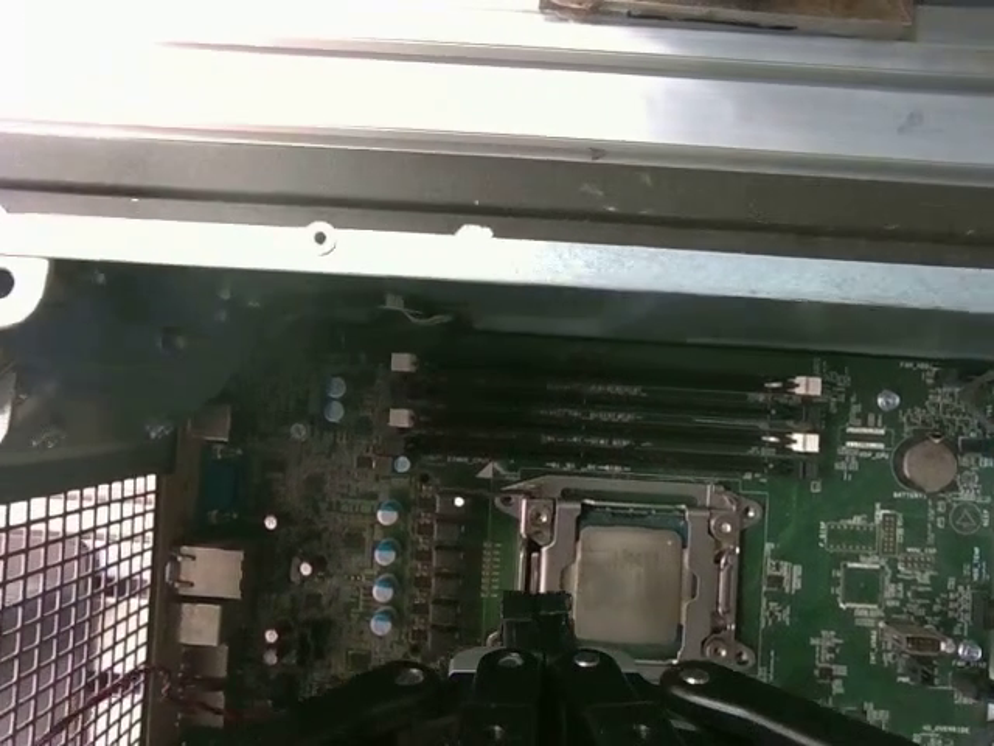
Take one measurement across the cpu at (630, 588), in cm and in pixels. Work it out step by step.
Actual size: about 4.1 cm
Opposite edges: (571, 584), (681, 592)
Size in pixels = sqrt((681 - 571)^2 + (592 - 584)^2) = 110 px
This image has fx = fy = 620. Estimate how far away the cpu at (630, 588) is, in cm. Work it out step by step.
Distance from the camera = focal length * actual size / size in pixels = 620 * 4.1 / 110 = 23.1 cm
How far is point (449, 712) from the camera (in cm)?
10.7
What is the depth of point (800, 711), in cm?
9.9
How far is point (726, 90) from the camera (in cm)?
26.6
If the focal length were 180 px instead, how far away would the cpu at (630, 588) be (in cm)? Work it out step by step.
Distance from the camera = focal length * actual size / size in pixels = 180 * 4.1 / 110 = 6.7 cm
